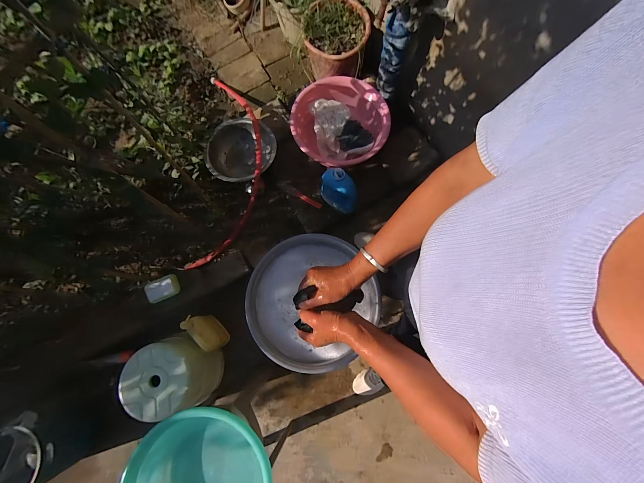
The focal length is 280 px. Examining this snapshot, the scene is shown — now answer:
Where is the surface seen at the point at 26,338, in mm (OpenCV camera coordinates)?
(-1153, 380, 1093)

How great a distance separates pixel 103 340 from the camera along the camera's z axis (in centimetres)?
115.8

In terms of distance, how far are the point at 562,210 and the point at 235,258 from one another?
1.193 metres

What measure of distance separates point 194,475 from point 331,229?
0.970 m

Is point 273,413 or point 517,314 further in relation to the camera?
point 273,413

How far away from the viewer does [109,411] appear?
110.6 centimetres

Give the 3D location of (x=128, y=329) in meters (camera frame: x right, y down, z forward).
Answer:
(-0.790, 0.360, 1.148)

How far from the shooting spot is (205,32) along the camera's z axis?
1575 millimetres

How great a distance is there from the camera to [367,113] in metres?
1.338

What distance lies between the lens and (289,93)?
145.9 cm

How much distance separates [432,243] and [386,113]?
44.52 inches

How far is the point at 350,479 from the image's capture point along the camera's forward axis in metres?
1.102

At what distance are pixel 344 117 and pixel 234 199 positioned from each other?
641 mm

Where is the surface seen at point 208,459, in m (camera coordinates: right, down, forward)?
(-0.291, 0.561, 0.720)

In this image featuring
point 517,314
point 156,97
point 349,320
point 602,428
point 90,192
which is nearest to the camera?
point 602,428

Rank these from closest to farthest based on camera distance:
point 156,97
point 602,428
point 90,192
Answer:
point 602,428
point 90,192
point 156,97

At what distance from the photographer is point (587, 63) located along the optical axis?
186 millimetres

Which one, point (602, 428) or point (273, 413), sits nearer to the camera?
point (602, 428)

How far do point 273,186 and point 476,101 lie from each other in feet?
2.955

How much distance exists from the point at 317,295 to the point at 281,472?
1.055 metres

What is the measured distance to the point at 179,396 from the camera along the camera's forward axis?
3.139 ft

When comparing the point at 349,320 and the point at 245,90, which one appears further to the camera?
the point at 245,90

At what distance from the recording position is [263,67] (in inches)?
59.50
